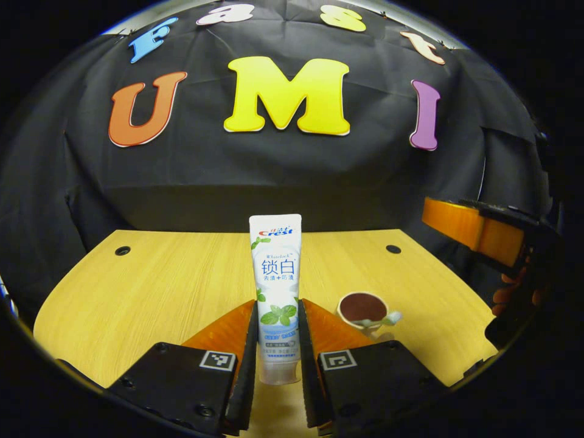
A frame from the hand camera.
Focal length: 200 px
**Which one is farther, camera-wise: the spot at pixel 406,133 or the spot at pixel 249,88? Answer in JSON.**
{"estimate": "spot at pixel 406,133"}

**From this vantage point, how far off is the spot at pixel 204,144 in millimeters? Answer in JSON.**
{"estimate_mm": 449}

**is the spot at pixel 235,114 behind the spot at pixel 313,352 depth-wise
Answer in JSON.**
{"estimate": true}

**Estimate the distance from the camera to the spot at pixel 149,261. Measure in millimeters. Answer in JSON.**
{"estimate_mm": 373}

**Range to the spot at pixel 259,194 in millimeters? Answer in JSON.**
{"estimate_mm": 530}

